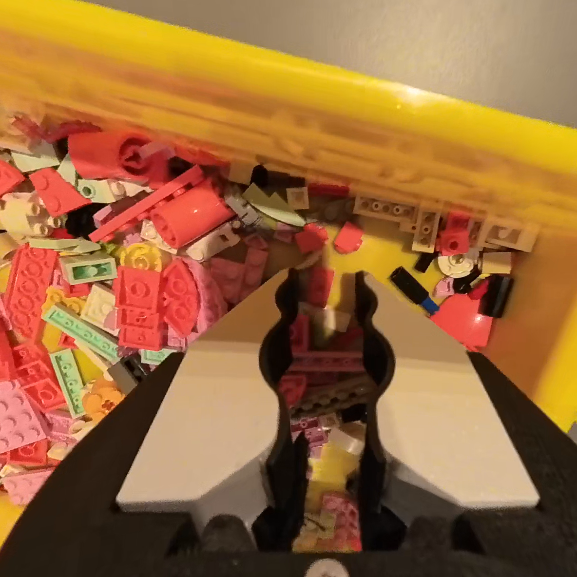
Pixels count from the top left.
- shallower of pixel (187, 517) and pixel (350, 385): pixel (187, 517)
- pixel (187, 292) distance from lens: 16 centimeters
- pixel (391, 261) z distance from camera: 16 centimeters
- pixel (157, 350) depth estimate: 16 centimeters
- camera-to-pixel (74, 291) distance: 17 centimeters
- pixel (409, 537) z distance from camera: 5 centimeters
